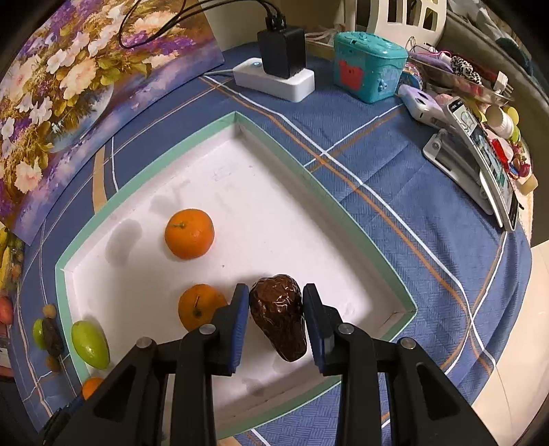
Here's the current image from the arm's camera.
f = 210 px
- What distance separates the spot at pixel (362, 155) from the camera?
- Looks like 182mm.
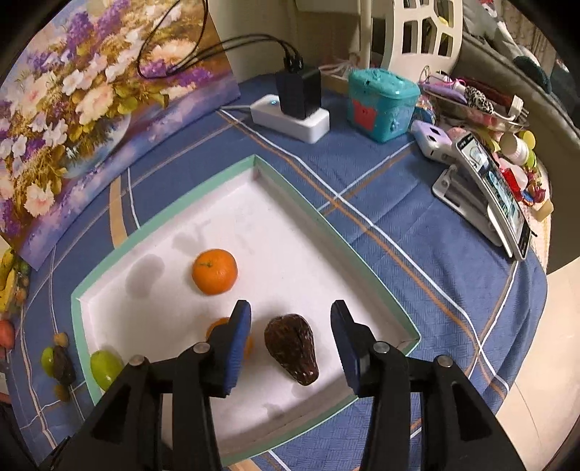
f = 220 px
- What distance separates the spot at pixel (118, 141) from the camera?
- Looks like 264mm.
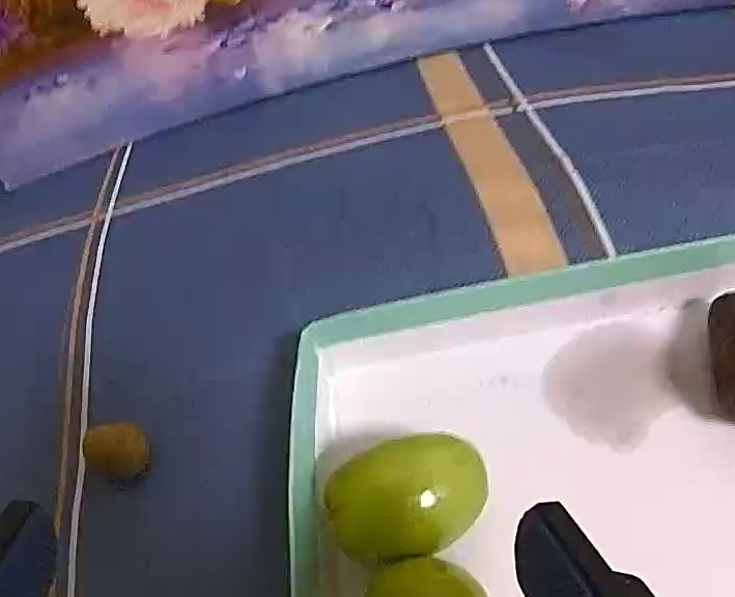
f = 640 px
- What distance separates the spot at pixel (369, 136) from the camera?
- Looks like 333mm.
